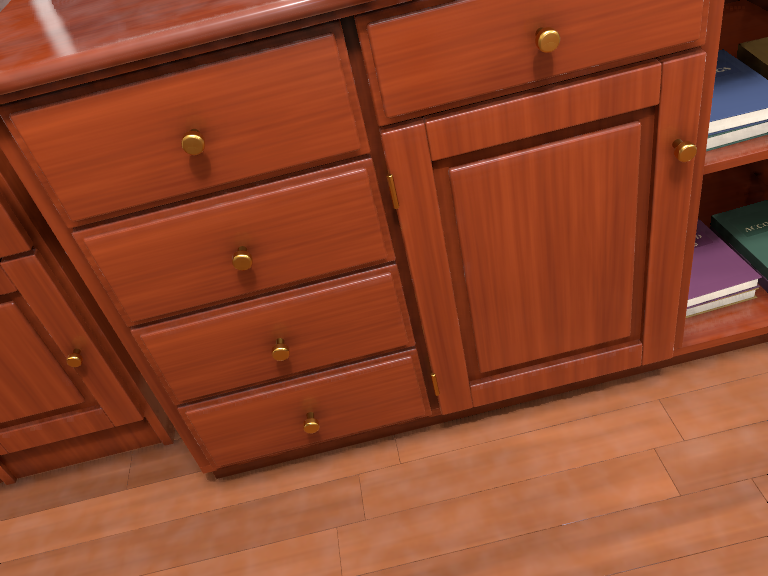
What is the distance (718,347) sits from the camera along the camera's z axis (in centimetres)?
124.4

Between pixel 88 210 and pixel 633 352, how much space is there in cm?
85.6

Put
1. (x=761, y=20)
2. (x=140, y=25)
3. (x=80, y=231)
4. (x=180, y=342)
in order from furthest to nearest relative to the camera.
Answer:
(x=761, y=20)
(x=180, y=342)
(x=80, y=231)
(x=140, y=25)

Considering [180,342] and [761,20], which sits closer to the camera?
[180,342]

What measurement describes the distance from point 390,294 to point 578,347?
34.6 cm

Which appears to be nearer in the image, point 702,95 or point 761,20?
point 702,95

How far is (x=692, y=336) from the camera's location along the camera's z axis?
1.198m

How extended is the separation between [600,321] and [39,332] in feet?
2.971

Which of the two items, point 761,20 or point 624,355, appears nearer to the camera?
point 624,355

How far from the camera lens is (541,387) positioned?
1.162 metres

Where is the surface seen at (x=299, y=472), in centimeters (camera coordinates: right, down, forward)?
(-15.2, 33.2, 123.9)

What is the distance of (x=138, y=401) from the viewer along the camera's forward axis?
1263 mm

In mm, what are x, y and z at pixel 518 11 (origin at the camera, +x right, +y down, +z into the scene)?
(149, -305, 760)

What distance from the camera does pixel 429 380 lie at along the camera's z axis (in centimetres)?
113.9

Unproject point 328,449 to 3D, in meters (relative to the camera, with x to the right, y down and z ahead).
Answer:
(-0.102, 0.295, 1.258)

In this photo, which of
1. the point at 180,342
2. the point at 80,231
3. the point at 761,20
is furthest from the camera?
the point at 761,20

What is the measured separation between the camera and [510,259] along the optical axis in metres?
0.982

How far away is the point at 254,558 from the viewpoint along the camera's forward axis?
112.7cm

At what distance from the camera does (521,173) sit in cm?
89.5

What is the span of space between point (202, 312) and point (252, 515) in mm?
426

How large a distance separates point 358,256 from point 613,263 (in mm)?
383

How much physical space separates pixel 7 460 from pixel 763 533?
131.5cm

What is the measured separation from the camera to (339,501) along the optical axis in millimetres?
1178
